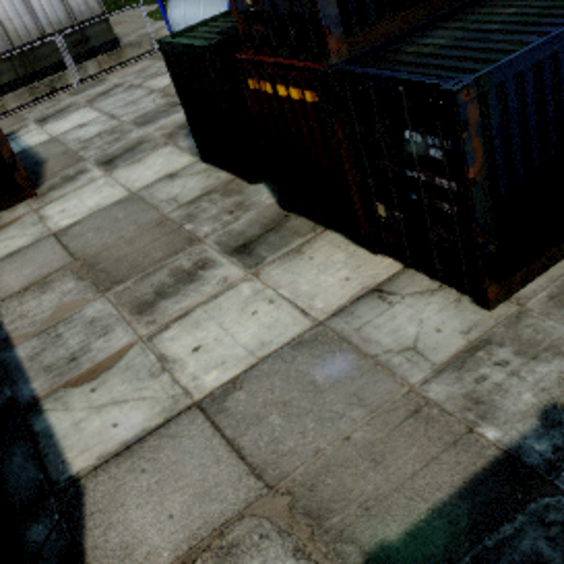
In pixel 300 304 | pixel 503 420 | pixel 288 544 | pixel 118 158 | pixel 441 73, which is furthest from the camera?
pixel 118 158

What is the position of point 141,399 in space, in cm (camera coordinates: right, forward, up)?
(-192, 912, -160)

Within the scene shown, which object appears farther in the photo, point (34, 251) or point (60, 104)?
point (60, 104)

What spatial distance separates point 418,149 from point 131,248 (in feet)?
22.7

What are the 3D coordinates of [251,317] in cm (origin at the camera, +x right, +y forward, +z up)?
(-47, 998, -52)

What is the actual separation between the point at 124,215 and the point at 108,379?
18.8 feet

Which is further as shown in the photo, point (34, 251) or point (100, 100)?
point (100, 100)

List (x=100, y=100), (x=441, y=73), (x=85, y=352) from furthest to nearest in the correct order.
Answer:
(x=100, y=100) > (x=85, y=352) > (x=441, y=73)

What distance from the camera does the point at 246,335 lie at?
9.63 meters

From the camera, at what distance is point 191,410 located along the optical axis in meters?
8.65

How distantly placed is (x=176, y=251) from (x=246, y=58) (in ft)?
12.5

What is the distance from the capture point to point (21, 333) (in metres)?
11.6

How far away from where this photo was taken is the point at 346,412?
7.81 meters

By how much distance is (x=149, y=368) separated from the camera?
965 cm

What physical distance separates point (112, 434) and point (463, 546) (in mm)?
4710

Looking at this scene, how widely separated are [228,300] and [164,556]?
4461 mm

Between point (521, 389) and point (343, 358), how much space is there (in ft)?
7.42

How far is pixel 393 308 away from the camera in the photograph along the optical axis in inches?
360

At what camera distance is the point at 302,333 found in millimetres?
9283

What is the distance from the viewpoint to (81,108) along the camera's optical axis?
79.1 feet

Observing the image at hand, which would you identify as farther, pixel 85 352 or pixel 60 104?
pixel 60 104

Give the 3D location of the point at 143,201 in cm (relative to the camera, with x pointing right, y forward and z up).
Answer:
(-314, 1500, 184)

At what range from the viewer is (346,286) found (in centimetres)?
993
